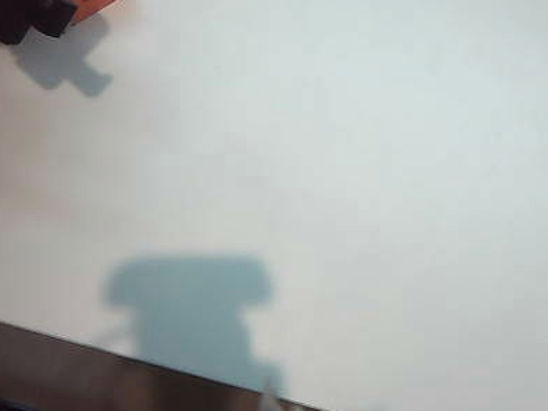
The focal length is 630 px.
[request] How far off is point (458, 70) from point (448, 207) (centimeters)? Answer in JSON.
[reply] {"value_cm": 10.4}
[request] How far off is point (473, 229) from point (489, 122) (centimeters)? Answer in JSON.
[reply] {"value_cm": 8.1}
[request] How far off is point (500, 393) from point (379, 88) (centimeters)? Answer in JSON.
[reply] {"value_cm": 22.2}
